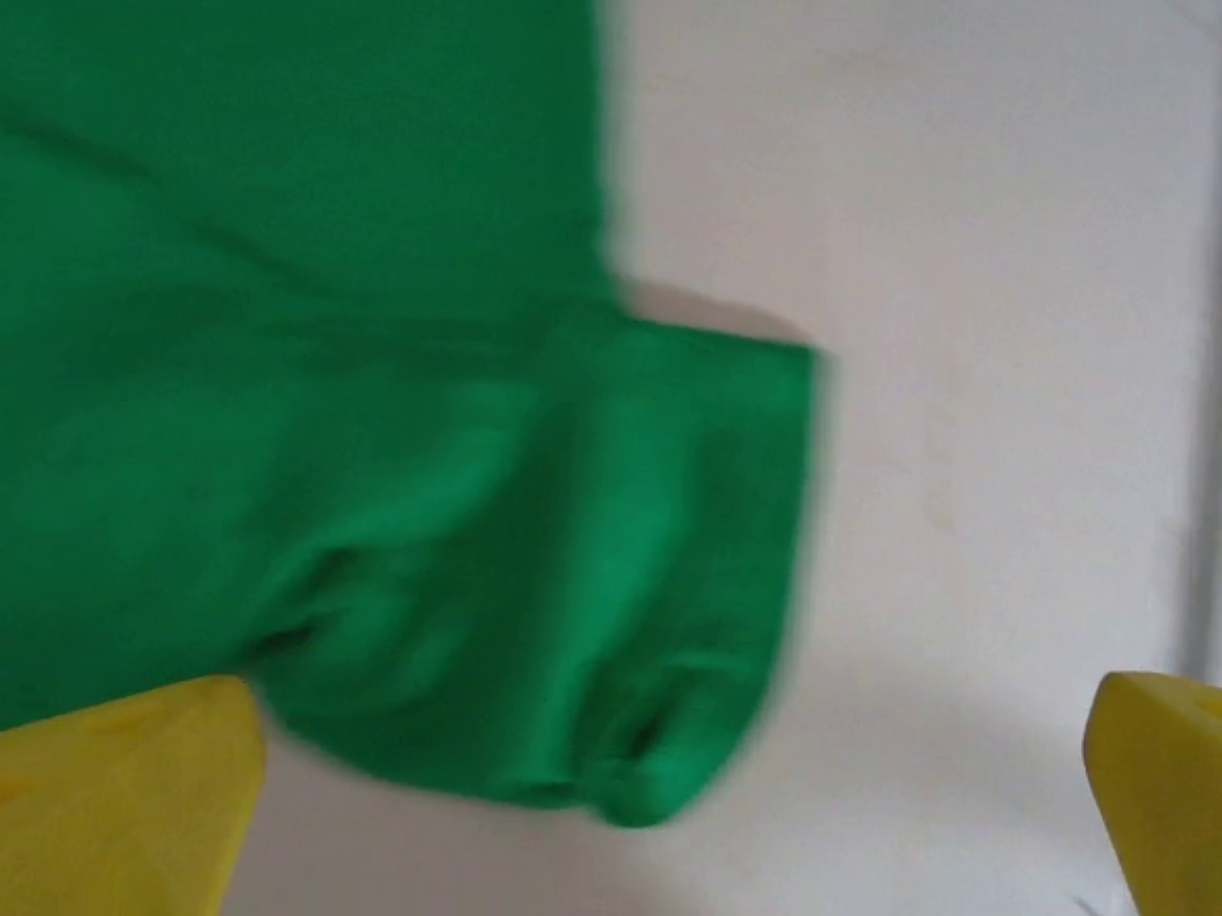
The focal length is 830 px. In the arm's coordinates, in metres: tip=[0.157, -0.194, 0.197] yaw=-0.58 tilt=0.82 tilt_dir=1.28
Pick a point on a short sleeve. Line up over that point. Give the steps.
Short sleeve: at (615, 602)
Going straight down, the gripper lands at: (844, 698)
Offset right in the image ≈ -0.072 m
Offset up in the image ≈ 0.031 m
Image right, in the arm's axes = (cos(yaw), sin(yaw)) = (cos(-0.58), sin(-0.58)) = (0.836, -0.548)
Image up, in the arm's axes = (-sin(yaw), cos(yaw)) = (0.548, 0.836)
Move = offset right * image right + offset up * image up = -0.072 * (0.836, -0.548) + 0.031 * (0.548, 0.836) = (-0.043, 0.065) m
New position = tip + move = (0.157, -0.194) + (-0.043, 0.065) = (0.114, -0.129) m
Distance to move = sqrt((-0.043)^2 + 0.065^2) = 0.078 m
Lined up to begin with (within 0.02 m)? 0.078 >= 0.02, so no
